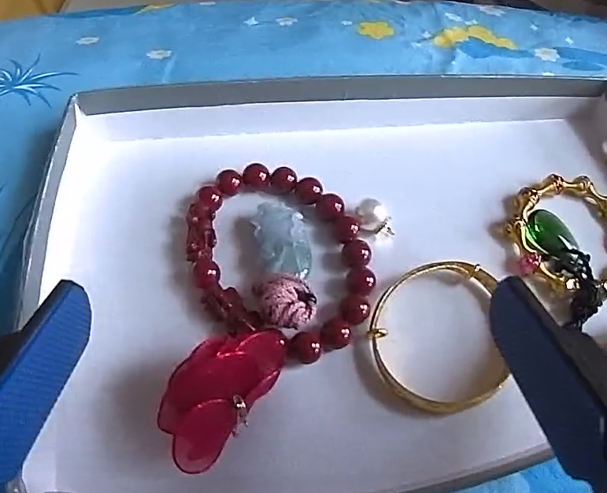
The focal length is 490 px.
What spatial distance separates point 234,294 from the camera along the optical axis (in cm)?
17.4

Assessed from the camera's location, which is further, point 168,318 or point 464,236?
point 464,236

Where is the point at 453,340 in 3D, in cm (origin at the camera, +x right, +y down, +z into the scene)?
(5.7, 3.8, 18.0)

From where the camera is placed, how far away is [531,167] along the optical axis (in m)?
0.229

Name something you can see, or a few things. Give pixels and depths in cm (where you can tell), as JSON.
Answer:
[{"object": "gold bangle", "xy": [438, 339]}, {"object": "green pendant", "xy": [556, 237], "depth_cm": 19.6}, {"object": "red petal flower", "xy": [213, 387], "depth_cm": 13.0}, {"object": "gold bamboo-link bracelet", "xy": [536, 202]}, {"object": "red bead bracelet", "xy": [213, 261]}, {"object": "shallow tray", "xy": [72, 135], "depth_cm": 19.2}]

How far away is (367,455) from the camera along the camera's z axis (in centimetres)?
15.6

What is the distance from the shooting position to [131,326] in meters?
0.173

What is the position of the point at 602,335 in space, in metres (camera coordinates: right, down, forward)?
(0.129, 0.045, 0.181)

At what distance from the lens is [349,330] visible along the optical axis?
6.74 inches

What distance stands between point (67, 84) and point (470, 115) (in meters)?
0.215

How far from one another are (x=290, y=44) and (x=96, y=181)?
0.134 metres

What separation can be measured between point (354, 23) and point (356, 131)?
9.0cm

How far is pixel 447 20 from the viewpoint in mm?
286

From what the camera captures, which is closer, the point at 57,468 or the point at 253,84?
the point at 57,468

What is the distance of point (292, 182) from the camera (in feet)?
0.668

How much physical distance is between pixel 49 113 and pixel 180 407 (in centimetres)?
17.0

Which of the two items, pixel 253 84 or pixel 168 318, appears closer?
pixel 168 318

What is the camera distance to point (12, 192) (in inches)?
7.66
